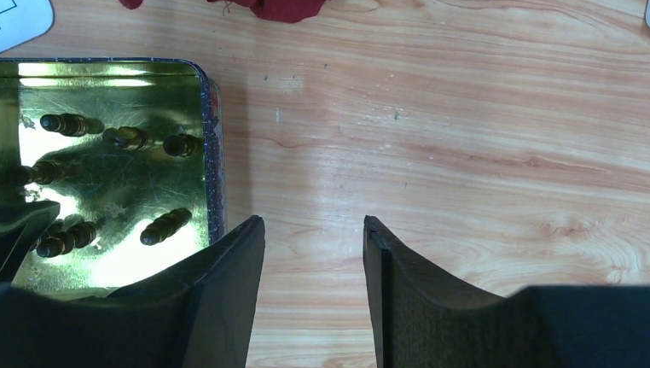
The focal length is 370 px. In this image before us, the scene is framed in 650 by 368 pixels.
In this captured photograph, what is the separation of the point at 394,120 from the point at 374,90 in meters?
0.029

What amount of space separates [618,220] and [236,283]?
0.355 metres

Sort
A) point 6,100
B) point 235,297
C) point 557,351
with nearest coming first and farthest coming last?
point 557,351, point 235,297, point 6,100

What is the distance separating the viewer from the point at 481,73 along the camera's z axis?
0.290 meters

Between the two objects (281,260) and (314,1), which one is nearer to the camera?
(314,1)

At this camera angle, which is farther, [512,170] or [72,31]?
[512,170]

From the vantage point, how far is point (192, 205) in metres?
0.271

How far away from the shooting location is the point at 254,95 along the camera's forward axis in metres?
0.271

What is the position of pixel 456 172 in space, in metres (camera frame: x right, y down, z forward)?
(0.107, -0.009, 0.296)

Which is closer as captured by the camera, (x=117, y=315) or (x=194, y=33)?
(x=117, y=315)

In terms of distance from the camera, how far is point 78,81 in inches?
9.99

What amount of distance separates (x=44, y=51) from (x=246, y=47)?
5.42 inches

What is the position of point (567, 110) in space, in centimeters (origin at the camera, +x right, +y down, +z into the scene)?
(20.3, -6.1, 30.2)

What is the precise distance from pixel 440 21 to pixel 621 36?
0.524ft

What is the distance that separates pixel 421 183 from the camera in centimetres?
29.3

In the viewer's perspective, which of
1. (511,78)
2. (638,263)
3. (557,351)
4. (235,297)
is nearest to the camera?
(557,351)

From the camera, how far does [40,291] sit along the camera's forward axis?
26.7cm

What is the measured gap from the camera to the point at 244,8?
0.264 meters

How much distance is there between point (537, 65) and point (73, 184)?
368 mm

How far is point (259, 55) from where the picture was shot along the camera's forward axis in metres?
0.269

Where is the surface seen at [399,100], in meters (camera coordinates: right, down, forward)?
(0.058, -0.065, 0.284)

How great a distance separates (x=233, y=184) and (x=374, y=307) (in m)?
0.186

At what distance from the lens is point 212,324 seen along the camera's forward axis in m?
0.085
